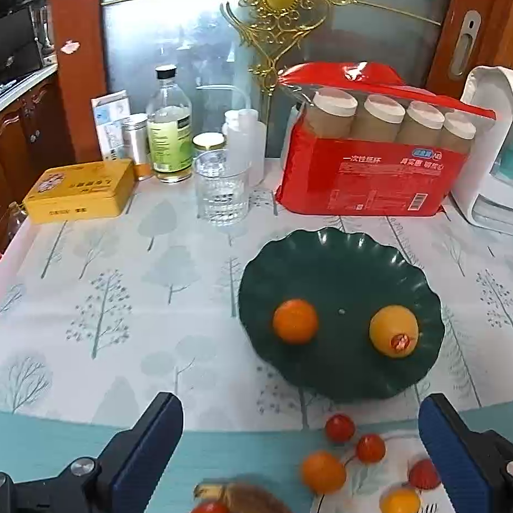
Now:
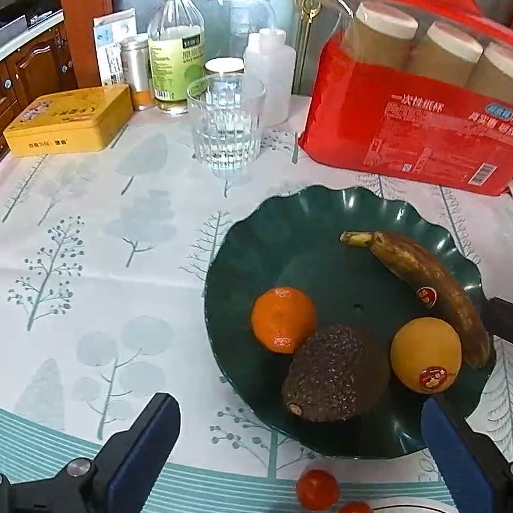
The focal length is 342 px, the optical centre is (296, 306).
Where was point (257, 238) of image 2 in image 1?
[265, 272]
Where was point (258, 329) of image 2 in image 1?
[279, 331]
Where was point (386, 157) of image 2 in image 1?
[343, 201]
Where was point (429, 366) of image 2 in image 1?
[396, 334]
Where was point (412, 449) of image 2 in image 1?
[398, 390]
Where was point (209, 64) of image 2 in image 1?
[196, 139]
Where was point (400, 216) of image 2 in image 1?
[361, 243]
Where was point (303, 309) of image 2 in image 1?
[307, 312]
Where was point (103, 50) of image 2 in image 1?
[102, 128]
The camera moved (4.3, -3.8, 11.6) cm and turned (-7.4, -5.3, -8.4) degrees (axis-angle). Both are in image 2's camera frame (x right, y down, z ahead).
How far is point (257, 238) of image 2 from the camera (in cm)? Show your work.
In image 1: (265, 272)
Lens distortion: small
Corrected for the turn = (265, 272) rotated by (7.4, 5.3, 8.4) degrees = (305, 225)
Disparity in x = 305 - 257 = 48 px
Pixels from centre = 305 - 296 = 9 px
Depth = (focal length · move right - pixels from centre · move ahead) / disparity = (342 · 4.3 - 9 · 11.6) / 48 = (1470.6 - 104.4) / 48 = 1366.2 / 48 = 28.5 cm
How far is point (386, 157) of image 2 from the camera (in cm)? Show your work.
In image 1: (343, 201)
Lens distortion: too large to triangulate
Depth ≈ 34.5 cm
